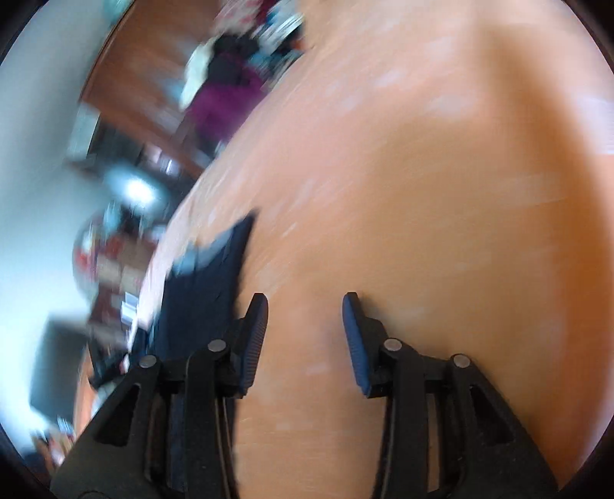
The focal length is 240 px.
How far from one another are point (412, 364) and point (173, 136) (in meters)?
2.262

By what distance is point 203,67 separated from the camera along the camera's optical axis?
1019 mm

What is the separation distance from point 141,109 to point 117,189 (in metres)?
0.967

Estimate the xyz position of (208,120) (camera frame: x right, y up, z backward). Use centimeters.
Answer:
(-60.6, 83.0, -126.1)

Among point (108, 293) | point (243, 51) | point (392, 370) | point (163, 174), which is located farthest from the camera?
point (163, 174)

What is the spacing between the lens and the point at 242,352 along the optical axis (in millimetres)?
78

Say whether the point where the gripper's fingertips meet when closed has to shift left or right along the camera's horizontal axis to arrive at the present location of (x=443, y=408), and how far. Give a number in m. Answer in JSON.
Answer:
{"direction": "right", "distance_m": 0.042}

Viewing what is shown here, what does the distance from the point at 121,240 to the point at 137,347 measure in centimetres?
182.6

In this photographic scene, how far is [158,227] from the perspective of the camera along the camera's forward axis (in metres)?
2.060

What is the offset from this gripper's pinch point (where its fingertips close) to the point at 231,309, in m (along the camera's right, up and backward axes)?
(-0.072, -0.021, -0.094)

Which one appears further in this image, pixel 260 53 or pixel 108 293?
pixel 108 293

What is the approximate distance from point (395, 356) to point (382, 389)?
0.012 meters

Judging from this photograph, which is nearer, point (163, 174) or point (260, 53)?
point (260, 53)

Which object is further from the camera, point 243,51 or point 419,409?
point 243,51

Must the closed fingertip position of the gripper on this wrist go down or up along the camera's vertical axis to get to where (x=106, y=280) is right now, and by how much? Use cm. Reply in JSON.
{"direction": "down", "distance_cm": 21.7}

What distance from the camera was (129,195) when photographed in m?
2.032

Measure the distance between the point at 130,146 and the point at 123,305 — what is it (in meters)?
2.049

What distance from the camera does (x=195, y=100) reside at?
116.2cm

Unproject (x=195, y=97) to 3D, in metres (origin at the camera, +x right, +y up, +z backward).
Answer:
(-0.679, 0.959, -1.143)

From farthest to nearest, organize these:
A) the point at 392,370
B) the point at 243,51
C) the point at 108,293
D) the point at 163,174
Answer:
the point at 163,174 > the point at 108,293 > the point at 243,51 > the point at 392,370

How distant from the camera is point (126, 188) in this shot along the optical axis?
2.046 meters

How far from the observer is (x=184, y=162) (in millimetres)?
1808

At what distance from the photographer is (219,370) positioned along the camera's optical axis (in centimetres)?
7.0

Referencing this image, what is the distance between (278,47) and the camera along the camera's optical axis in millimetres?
1069

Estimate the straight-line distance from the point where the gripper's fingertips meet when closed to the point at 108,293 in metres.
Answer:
2.254

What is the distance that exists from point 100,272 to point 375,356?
2252 millimetres

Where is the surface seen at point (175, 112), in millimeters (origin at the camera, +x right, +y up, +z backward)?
(-1103, 1196, -1577)
